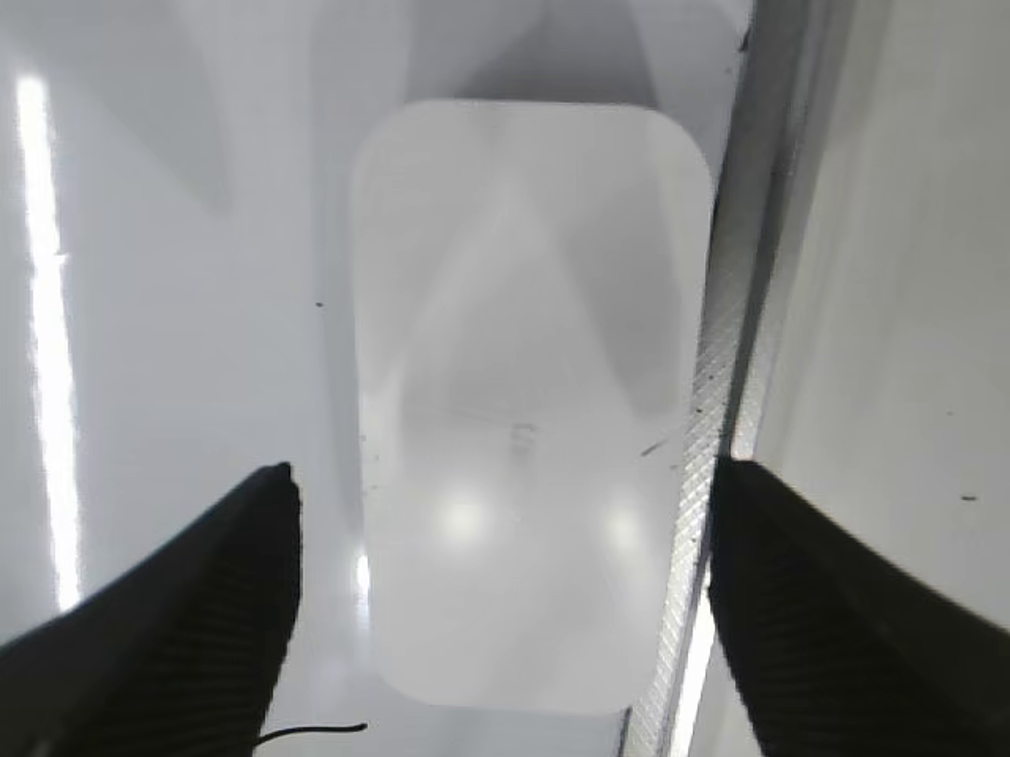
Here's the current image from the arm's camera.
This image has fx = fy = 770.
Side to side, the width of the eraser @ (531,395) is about 6 cm.
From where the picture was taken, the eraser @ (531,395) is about 14 cm away.
